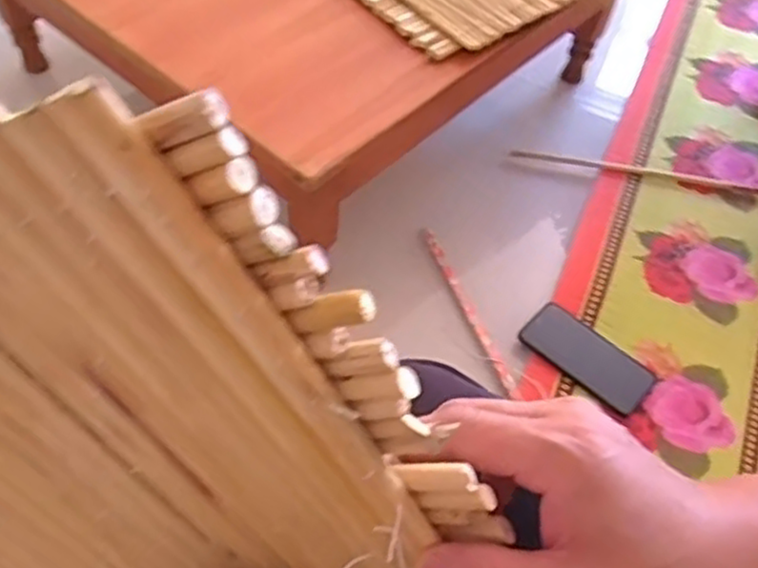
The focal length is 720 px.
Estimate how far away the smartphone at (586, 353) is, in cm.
88.9
